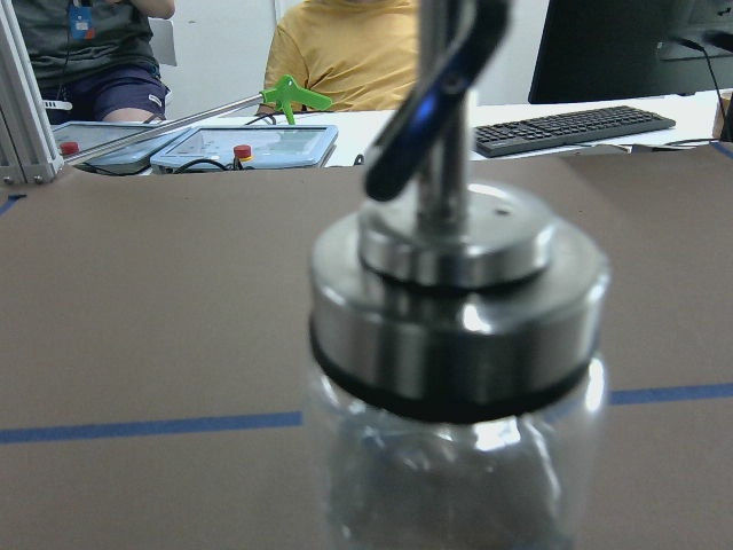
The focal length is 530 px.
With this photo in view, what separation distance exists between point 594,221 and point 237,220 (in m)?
0.332

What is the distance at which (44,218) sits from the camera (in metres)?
0.518

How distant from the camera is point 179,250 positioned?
454 mm

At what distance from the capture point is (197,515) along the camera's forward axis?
23.5 centimetres

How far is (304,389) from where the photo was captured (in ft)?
0.994

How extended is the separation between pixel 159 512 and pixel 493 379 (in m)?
0.177

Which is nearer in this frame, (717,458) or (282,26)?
(717,458)

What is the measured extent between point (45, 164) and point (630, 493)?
0.619m

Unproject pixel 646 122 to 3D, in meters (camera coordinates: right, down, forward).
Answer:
(0.553, -0.300, 1.049)

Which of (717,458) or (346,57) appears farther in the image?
(346,57)

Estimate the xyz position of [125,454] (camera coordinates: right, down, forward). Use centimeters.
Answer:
(-12.2, 9.1, 26.5)

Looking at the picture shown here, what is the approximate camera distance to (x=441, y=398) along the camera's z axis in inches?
5.41

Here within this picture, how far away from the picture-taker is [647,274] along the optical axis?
401 millimetres

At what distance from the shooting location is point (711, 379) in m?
0.300

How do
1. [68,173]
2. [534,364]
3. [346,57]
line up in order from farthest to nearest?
[346,57]
[68,173]
[534,364]

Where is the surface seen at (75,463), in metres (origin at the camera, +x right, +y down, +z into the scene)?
(-0.145, 0.094, 0.261)

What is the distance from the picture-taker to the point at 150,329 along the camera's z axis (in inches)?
14.03

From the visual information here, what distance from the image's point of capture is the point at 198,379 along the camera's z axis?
31.2cm

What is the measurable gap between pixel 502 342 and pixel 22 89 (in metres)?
0.595

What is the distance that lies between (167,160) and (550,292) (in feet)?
2.795

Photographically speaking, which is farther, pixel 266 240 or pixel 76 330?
pixel 266 240

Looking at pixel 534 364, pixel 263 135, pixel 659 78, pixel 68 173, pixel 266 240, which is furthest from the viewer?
pixel 263 135

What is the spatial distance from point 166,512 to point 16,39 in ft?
1.697
